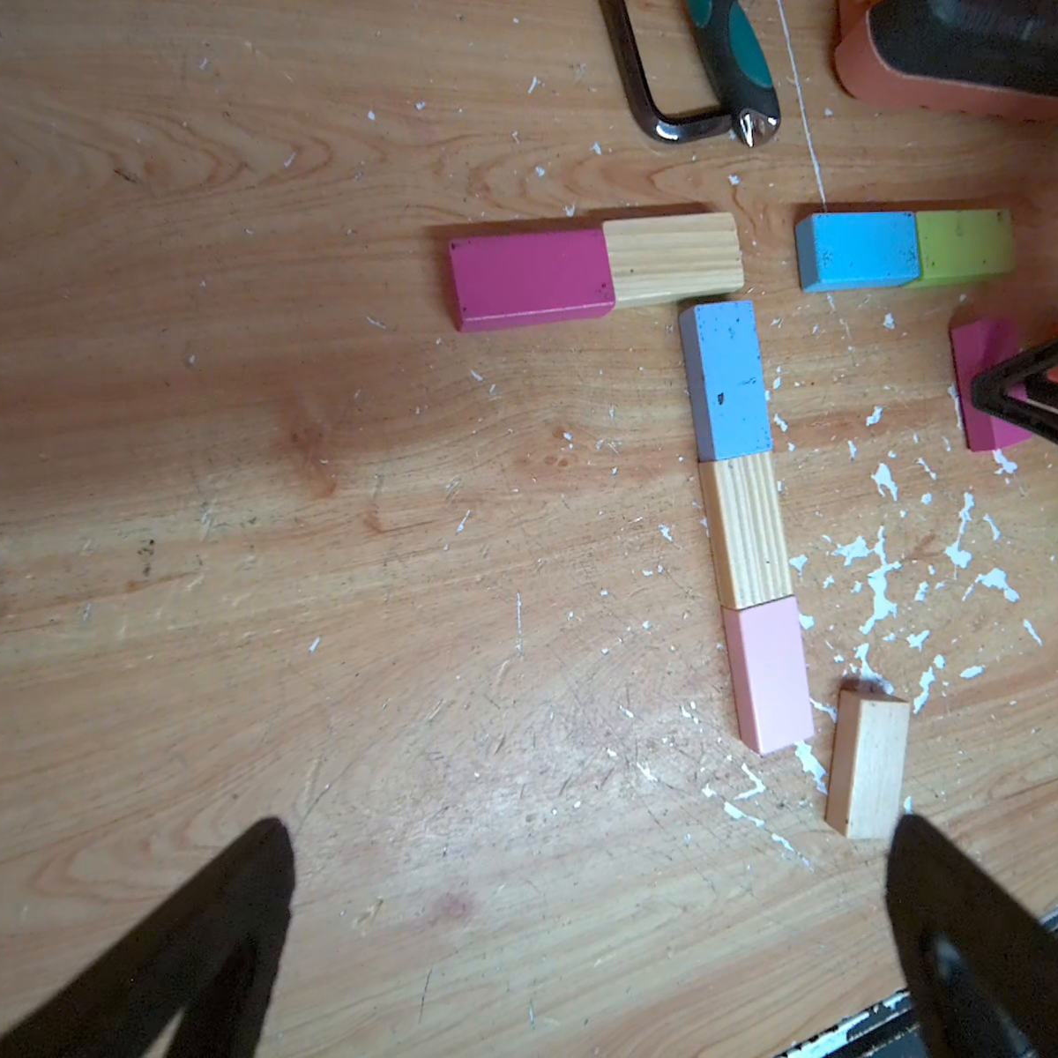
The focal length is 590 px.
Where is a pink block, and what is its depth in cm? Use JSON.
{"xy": [536, 277], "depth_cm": 22.1}
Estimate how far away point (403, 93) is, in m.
0.22
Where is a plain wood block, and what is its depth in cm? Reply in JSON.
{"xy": [871, 736], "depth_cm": 27.2}
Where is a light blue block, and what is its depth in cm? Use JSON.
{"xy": [718, 328], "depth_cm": 24.6}
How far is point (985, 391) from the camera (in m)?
0.29
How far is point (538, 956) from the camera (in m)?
0.24
